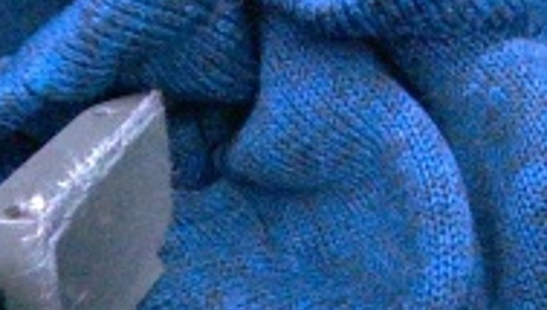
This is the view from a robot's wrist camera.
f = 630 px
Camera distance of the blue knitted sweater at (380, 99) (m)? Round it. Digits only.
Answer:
0.10
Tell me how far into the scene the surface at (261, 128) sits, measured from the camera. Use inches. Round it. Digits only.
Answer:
4
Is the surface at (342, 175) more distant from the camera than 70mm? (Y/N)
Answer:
Y
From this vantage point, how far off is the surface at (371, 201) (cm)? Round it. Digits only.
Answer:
10
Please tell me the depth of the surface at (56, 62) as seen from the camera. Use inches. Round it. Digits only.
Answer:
4
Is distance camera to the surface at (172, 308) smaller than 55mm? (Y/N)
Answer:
N
